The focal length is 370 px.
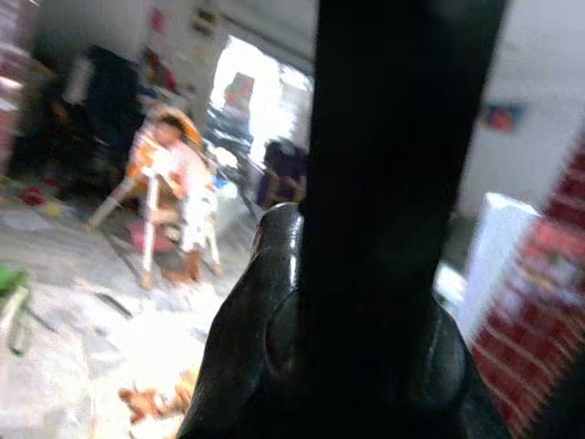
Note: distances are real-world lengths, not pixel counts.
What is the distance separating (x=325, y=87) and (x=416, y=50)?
0.047ft

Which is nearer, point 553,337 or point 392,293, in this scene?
point 392,293

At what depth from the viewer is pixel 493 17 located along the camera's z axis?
5.6 centimetres

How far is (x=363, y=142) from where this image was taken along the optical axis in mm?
57

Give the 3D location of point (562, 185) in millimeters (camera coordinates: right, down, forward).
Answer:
(577, -72, 790)

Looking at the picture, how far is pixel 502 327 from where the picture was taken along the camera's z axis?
799 millimetres

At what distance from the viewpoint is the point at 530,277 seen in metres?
0.776

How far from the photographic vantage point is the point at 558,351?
2.278ft

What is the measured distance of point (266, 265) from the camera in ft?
0.247

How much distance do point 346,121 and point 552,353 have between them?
85.2 cm

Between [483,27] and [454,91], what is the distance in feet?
0.035

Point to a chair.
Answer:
[152,219]

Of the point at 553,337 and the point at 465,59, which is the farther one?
the point at 553,337

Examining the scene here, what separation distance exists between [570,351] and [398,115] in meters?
0.837

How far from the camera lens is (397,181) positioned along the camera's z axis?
57 millimetres

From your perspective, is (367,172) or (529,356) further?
(529,356)

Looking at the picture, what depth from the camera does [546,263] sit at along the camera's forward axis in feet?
2.484

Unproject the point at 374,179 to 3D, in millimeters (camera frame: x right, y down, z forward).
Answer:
(12, -6, 57)
